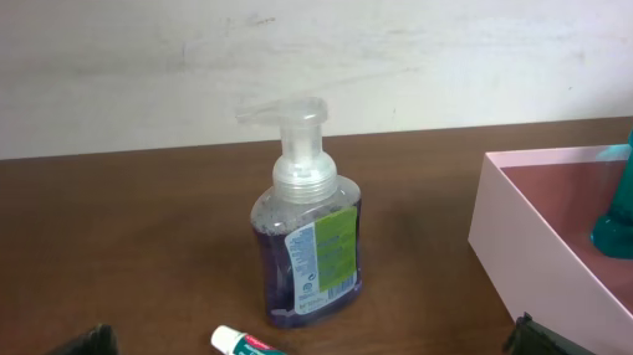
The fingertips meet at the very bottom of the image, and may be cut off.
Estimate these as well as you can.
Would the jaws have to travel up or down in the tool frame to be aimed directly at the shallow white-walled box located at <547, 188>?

Down

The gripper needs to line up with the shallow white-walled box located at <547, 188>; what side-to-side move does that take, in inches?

Right: 7.8 inches

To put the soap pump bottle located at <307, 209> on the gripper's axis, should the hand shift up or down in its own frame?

Down

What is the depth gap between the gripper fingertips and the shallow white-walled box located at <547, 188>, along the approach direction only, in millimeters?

248 millimeters

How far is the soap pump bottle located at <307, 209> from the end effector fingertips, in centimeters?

16.3 centimeters

